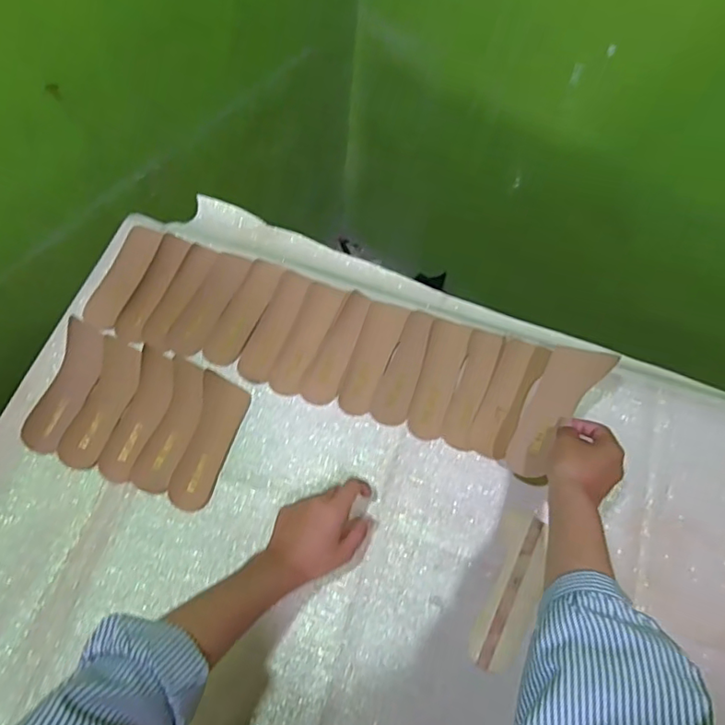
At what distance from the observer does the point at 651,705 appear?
1.098 feet

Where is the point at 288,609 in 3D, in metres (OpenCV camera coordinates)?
(-0.072, 0.241, 0.533)

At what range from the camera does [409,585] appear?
56.0 centimetres

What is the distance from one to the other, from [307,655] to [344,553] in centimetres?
10.3

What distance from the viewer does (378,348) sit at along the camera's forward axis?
2.197 ft

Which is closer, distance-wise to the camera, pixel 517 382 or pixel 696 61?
pixel 517 382

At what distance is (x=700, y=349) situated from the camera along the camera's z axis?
115.2 cm

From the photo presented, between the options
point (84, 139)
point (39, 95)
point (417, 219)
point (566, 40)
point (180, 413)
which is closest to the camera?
point (180, 413)

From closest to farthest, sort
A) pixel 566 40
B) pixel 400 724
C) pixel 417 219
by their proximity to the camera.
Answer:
pixel 400 724
pixel 566 40
pixel 417 219

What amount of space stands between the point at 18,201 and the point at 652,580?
89.4 centimetres

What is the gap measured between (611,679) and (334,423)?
353 mm

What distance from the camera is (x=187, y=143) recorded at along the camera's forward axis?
0.934 m

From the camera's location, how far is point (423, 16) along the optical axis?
3.409 feet

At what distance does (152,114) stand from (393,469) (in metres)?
0.646

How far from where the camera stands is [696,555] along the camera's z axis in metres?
0.598

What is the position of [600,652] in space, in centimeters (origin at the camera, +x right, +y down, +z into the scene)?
(15.1, 18.7, 37.0)

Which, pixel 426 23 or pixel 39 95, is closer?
pixel 39 95

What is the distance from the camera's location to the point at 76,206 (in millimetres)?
835

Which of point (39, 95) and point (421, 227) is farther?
point (421, 227)

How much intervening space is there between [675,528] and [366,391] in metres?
0.349

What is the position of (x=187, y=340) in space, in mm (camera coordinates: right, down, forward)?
(-206, -25, 649)

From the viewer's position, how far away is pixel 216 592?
0.451 metres

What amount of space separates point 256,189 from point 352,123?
293mm
